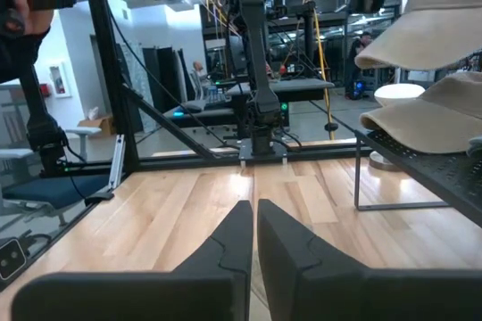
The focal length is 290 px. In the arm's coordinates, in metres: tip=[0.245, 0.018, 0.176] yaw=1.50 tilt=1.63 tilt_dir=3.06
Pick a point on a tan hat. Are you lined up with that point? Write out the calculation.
Tan hat: at (465, 106)
Spot straight below the gripper: below the image
Gap right in the image ~ 0.256 m
Gap up in the image ~ 0.225 m
Image right, in the arm's axes = (cos(yaw), sin(yaw)) = (cos(1.50), sin(1.50)) = (0.071, 0.997)
Image up, in the arm's axes = (-sin(yaw), cos(yaw)) = (-0.997, 0.071)
Move = gap right * image right + gap up * image up = 0.256 * (0.071, 0.997) + 0.225 * (-0.997, 0.071) = (-0.206, 0.271) m
Goal = tip + move = (0.245, 0.018) + (-0.206, 0.271) = (0.039, 0.289) m
Distance to move = sqrt((-0.206)**2 + 0.271**2) = 0.340 m
Lined up (within 0.02 m)? 0.340 >= 0.02, so no
